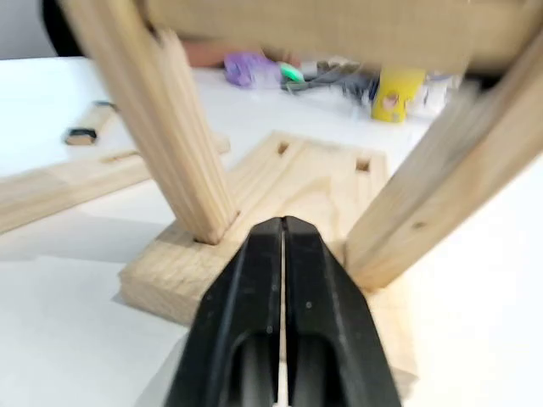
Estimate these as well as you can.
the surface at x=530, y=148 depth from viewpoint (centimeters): 6.1
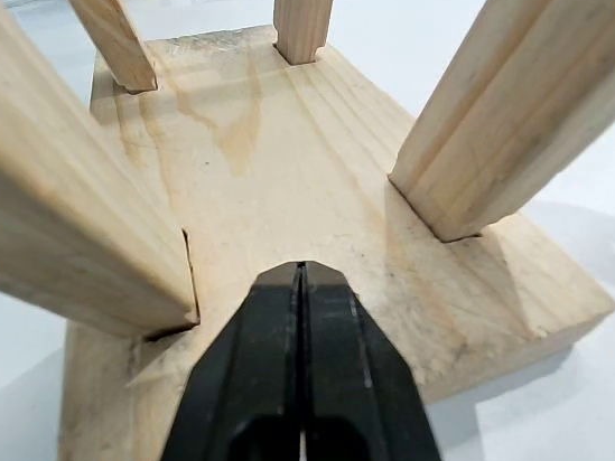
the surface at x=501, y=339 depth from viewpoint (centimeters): 9.9
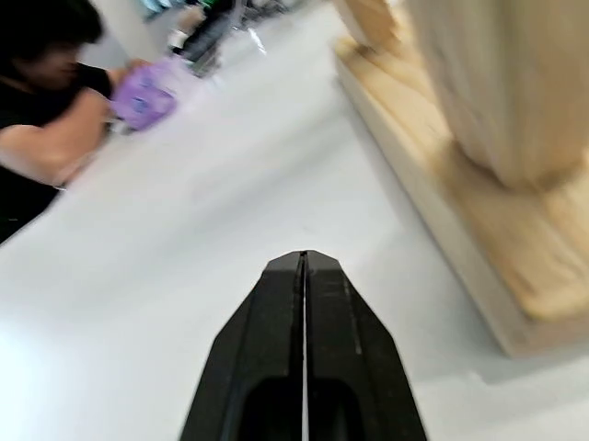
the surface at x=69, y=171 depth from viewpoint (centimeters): 55.8
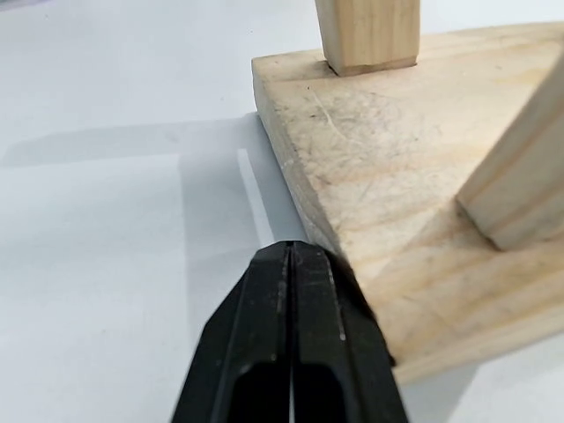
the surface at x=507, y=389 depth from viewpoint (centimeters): 8.4
